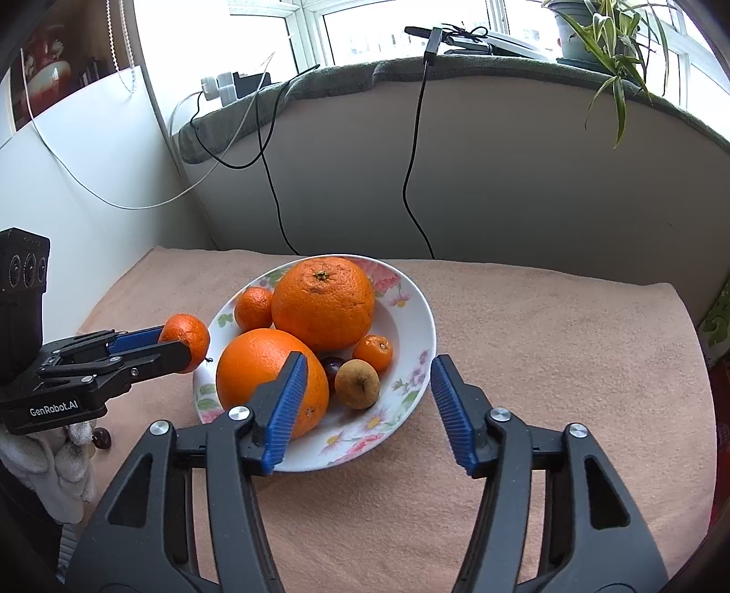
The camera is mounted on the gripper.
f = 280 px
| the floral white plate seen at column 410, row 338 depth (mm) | 181 |
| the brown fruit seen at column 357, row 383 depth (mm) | 153 |
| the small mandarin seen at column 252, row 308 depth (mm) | 198 |
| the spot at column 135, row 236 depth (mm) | 414 |
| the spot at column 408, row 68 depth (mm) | 252 |
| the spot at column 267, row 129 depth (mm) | 357 |
